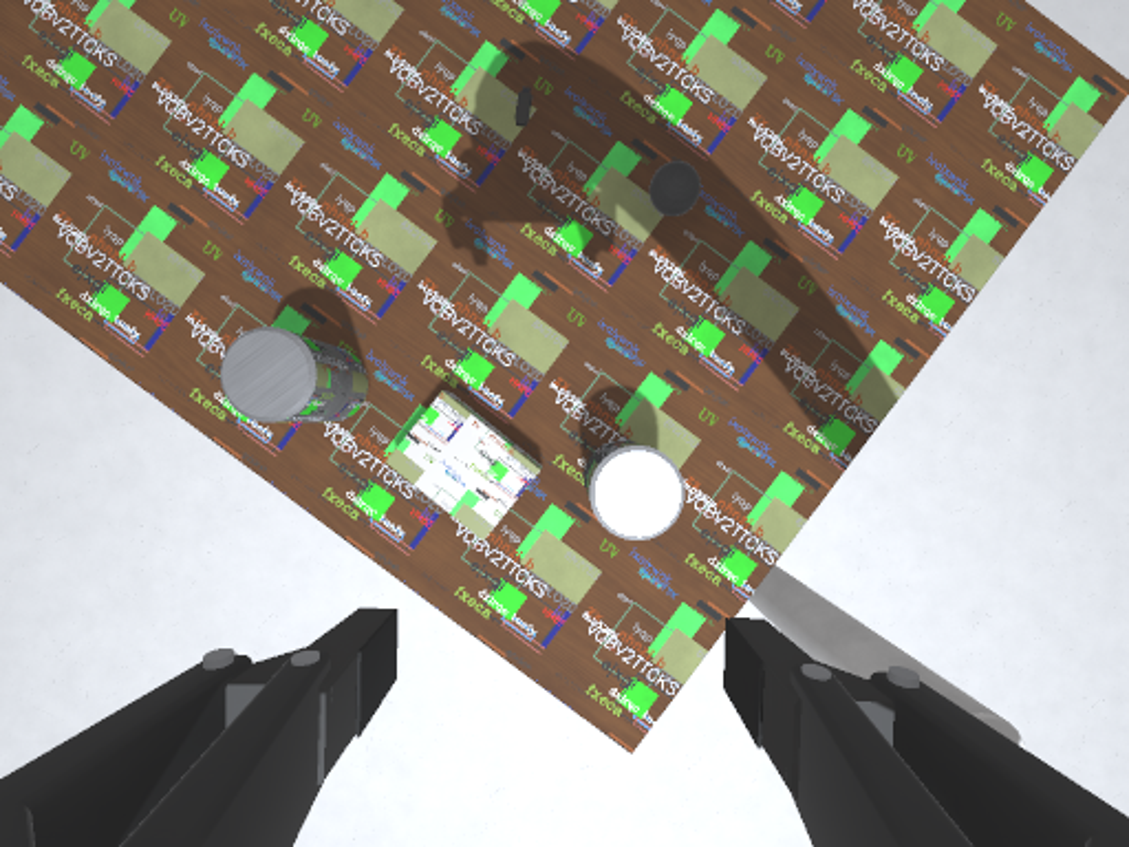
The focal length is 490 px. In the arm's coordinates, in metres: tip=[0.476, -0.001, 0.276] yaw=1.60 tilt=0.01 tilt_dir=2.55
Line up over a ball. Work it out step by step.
Ball: at (675, 188)
Going straight down, the gripper lands at: (561, 474)
Gap right in the image ~ 0.097 m
Gap up in the image ~ 0.264 m
Image right, in the arm's axes = (cos(yaw), sin(yaw)) = (cos(1.60), sin(1.60)) = (-0.029, 1.000)
Image up, in the arm's axes = (-sin(yaw), cos(yaw)) = (-1.000, -0.029)
Move = gap right * image right + gap up * image up = 0.097 * (-0.029, 1.000) + 0.264 * (-1.000, -0.029) = (-0.267, 0.089) m
New position = tip + move = (0.476, -0.001) + (-0.267, 0.089) = (0.209, 0.088) m
Distance to move = sqrt((-0.267)**2 + 0.089**2) = 0.281 m
Lined up before the move (within 0.02 m)? 0.281 >= 0.02, so no
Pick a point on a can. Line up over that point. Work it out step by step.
Can: at (633, 490)
Going straight down, the gripper lands at: (561, 474)
Gap right in the image ~ 0.055 m
Gap up in the image ~ 0.000 m
Image right, in the arm's axes = (cos(yaw), sin(yaw)) = (cos(1.60), sin(1.60)) = (-0.029, 1.000)
Image up, in the arm's axes = (-sin(yaw), cos(yaw)) = (-1.000, -0.029)
Move = gap right * image right + gap up * image up = 0.055 * (-0.029, 1.000) + 0.000 * (-1.000, -0.029) = (-0.002, 0.055) m
New position = tip + move = (0.476, -0.001) + (-0.002, 0.055) = (0.474, 0.054) m
Distance to move = sqrt((-0.002)**2 + 0.055**2) = 0.055 m
Lined up before the move (within 0.02 m)? 0.055 >= 0.02, so no
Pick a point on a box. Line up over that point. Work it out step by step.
Box: at (464, 464)
Going straight down, the gripper lands at: (561, 474)
Gap right in the image ~ -0.089 m
Gap up in the image ~ 0.013 m
Image right, in the arm's axes = (cos(yaw), sin(yaw)) = (cos(1.60), sin(1.60)) = (-0.029, 1.000)
Image up, in the arm's axes = (-sin(yaw), cos(yaw)) = (-1.000, -0.029)
Move = gap right * image right + gap up * image up = -0.089 * (-0.029, 1.000) + 0.013 * (-1.000, -0.029) = (-0.010, -0.089) m
New position = tip + move = (0.476, -0.001) + (-0.010, -0.089) = (0.466, -0.090) m
Distance to move = sqrt((-0.010)**2 + (-0.089)**2) = 0.090 m
Lined up before the move (within 0.02 m)? 0.090 >= 0.02, so no
